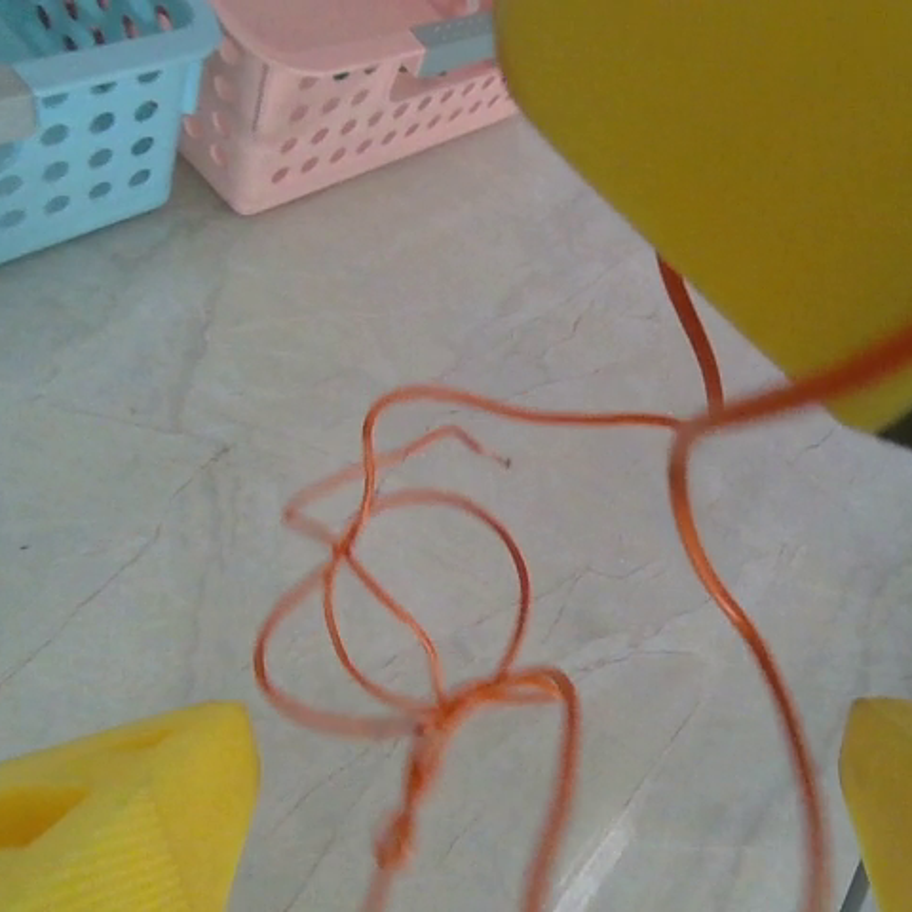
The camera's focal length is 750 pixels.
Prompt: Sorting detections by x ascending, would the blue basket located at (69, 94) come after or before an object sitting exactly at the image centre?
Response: Before

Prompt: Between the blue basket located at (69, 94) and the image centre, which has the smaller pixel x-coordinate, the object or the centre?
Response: The object

